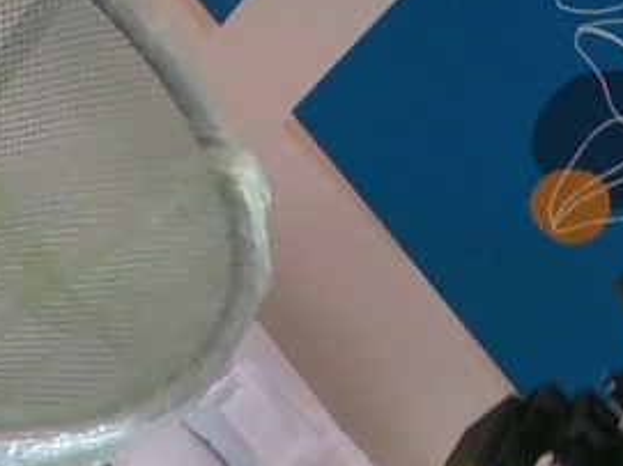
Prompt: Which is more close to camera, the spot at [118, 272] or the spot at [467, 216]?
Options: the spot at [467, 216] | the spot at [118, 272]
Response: the spot at [118, 272]

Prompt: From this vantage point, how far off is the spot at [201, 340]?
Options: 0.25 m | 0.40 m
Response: 0.25 m

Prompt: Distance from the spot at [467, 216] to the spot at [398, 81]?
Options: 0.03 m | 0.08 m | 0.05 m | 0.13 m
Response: 0.13 m

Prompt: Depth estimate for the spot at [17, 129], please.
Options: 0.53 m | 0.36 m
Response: 0.36 m

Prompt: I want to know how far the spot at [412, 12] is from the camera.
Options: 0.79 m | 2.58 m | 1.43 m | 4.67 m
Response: 0.79 m

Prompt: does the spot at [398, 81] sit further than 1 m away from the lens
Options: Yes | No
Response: No

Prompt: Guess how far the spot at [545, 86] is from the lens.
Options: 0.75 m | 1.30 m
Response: 0.75 m

